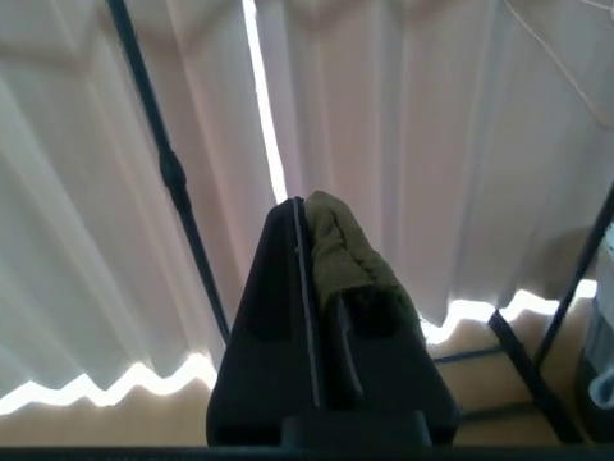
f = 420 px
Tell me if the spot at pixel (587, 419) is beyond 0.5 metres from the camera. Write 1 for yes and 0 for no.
1
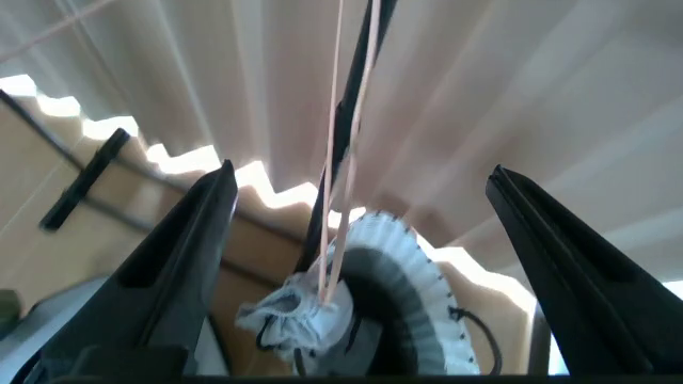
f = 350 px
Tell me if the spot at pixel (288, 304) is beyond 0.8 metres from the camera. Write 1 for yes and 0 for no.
0
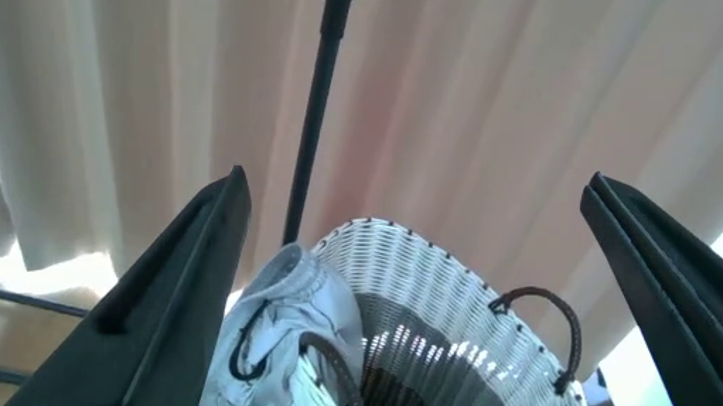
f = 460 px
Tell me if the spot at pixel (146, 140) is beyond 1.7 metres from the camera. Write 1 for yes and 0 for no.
0
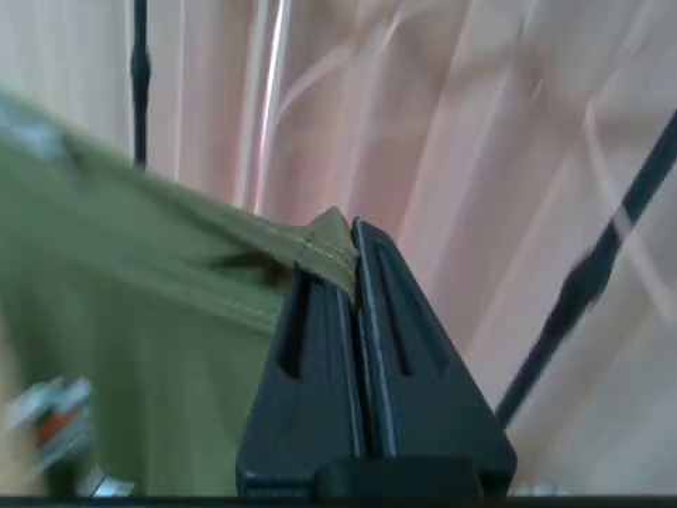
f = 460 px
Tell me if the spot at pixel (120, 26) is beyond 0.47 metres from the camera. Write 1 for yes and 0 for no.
1
